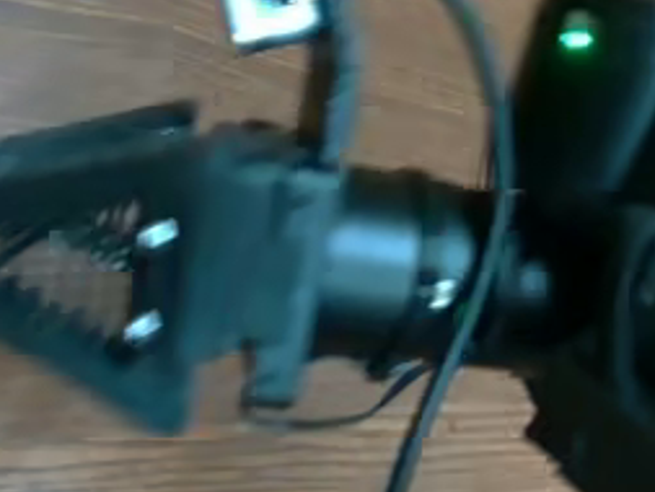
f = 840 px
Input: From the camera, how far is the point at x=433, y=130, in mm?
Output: 598 mm
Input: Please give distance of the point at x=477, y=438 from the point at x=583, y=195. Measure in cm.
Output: 35.4 cm
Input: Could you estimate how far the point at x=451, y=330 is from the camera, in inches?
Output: 9.5 in
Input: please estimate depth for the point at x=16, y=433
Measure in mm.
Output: 377 mm
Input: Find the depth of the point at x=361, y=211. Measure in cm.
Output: 23.2 cm
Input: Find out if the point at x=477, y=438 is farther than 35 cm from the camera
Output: Yep
